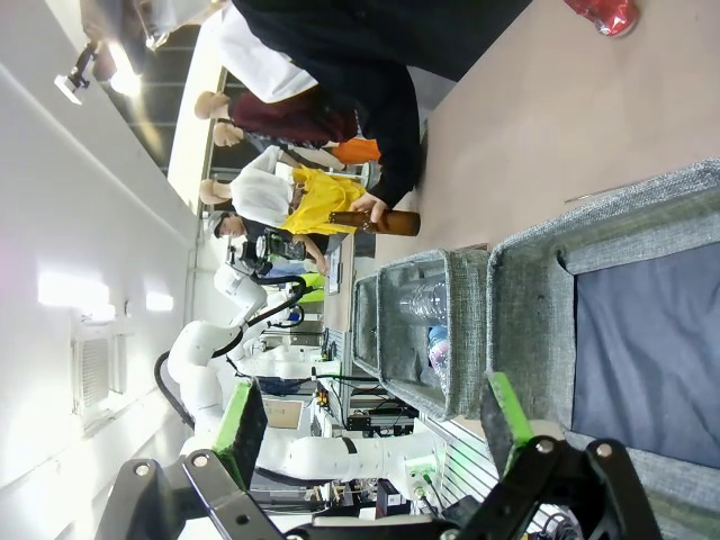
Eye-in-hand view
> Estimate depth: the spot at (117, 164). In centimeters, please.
It's 286 cm away.
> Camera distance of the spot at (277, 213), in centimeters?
268 cm or so.
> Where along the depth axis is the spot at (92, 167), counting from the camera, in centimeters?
Maybe 242 cm.
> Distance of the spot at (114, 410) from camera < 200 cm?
No
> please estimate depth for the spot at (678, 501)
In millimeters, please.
Around 197 mm.
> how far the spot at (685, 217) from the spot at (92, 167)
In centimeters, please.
~318 cm
